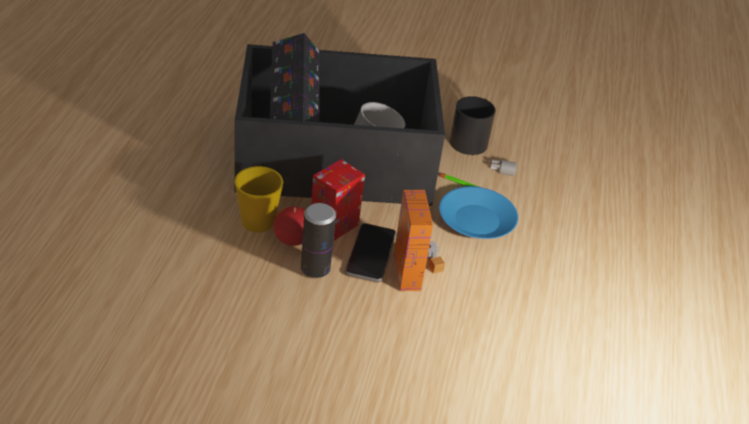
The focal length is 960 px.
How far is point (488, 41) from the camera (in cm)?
233.9
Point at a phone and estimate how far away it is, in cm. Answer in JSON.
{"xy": [371, 253], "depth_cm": 171.6}
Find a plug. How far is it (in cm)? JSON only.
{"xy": [505, 167], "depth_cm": 192.5}
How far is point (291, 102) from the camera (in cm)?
174.9
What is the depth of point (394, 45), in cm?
228.3
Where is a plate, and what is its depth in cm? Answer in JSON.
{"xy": [479, 212], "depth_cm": 183.8}
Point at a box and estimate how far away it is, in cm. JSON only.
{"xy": [412, 240], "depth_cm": 158.4}
